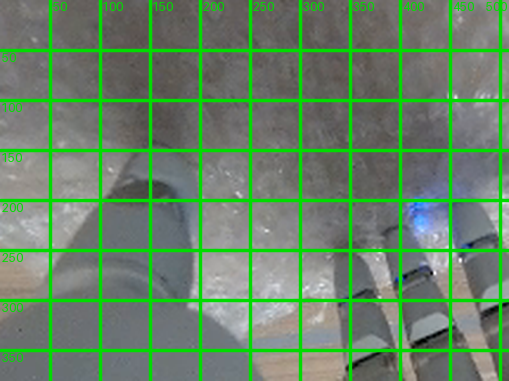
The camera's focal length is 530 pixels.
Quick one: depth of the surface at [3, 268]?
0.197 m
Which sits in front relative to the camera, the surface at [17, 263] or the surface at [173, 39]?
the surface at [173, 39]
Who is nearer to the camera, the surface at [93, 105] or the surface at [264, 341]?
the surface at [93, 105]
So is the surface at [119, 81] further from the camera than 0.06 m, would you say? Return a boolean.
true
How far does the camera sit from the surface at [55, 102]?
0.143 m
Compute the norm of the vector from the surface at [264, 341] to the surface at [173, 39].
0.160 m
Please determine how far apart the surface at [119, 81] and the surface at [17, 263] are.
0.083 m
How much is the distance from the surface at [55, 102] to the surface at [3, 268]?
0.076 m
